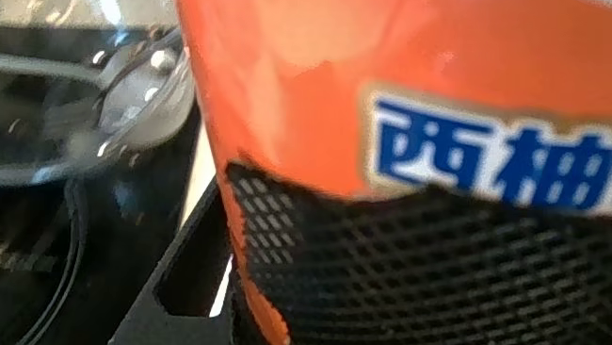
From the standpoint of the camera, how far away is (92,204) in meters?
0.37

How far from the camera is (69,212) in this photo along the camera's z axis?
37.6cm

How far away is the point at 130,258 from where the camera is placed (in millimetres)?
355

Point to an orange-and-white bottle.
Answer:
[327, 7]

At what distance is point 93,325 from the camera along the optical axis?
34.8 centimetres

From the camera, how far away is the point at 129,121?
368mm

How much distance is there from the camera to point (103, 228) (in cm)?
36.6

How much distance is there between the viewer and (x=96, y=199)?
0.38 metres
